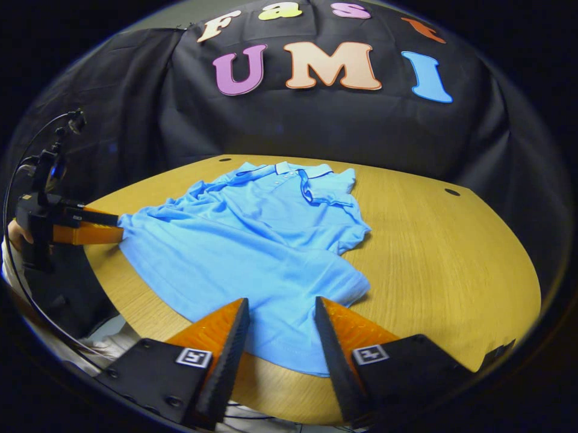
Input: How far does the camera sit from the spot at (330, 326)? Answer in millimeters. Tell me briefly.
Output: From the lens, the spot at (330, 326) is about 97 millimeters away.
Input: Is it the case that the spot at (152, 167) lies farther from the camera than the collar? (Y/N)
Not visible? Then just say "skip".
Output: Y
Input: In this picture, how far from the camera is the shirt located at (251, 240)? Answer in millimeters. Tell me briefly. Not visible? Then just say "skip".
Output: From the lens, the shirt located at (251, 240) is about 228 millimeters away.
